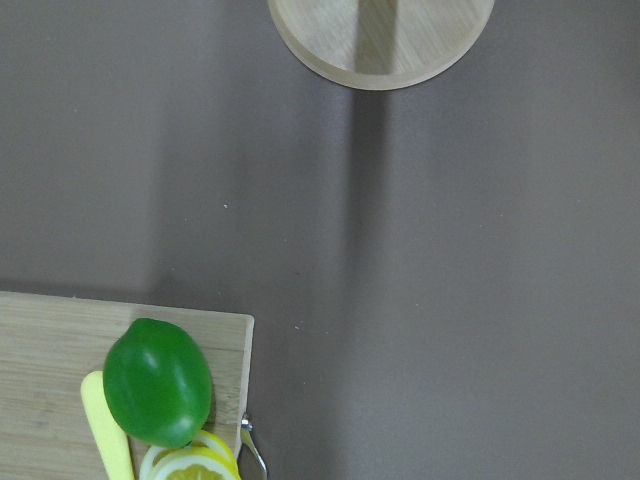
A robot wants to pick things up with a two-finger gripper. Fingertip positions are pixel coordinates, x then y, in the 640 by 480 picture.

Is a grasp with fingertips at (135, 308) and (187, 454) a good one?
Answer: Yes

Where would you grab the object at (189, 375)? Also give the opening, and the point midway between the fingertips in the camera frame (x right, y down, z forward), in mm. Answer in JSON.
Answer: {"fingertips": [[141, 306], [198, 449]], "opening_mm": 89, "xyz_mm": [-89, 81, 270]}

